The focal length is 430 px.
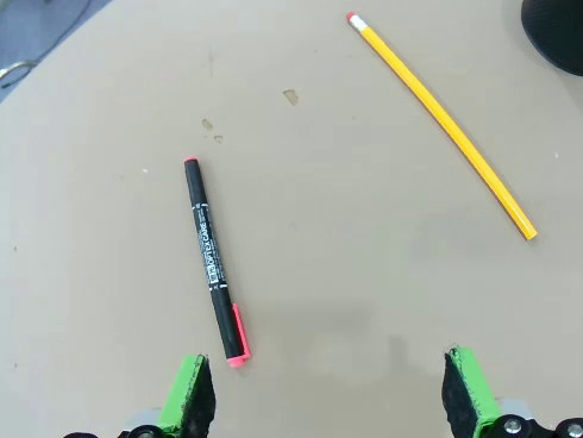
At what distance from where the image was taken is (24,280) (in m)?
0.295

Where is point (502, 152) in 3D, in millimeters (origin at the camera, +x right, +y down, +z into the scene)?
(128, -42, 240)

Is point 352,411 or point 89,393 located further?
point 89,393

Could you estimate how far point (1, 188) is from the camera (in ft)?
1.036

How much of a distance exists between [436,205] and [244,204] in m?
0.116

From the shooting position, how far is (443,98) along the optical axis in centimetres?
25.3

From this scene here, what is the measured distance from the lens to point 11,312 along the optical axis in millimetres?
294

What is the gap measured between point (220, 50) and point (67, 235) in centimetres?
17.4

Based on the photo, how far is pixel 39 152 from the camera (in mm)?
311

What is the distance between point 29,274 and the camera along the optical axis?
29.5 centimetres

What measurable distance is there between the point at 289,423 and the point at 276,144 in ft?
0.562

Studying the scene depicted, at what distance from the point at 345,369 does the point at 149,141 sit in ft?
0.655

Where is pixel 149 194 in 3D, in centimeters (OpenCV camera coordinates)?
(-9.6, -1.7, 28.2)

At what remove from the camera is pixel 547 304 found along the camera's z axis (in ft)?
0.720

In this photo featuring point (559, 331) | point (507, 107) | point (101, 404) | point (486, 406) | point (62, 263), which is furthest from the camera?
point (62, 263)

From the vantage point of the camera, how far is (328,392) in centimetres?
23.7

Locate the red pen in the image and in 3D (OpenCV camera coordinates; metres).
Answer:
[213, 266], at (-0.047, 0.028, 0.254)

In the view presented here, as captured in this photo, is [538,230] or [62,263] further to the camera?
[62,263]
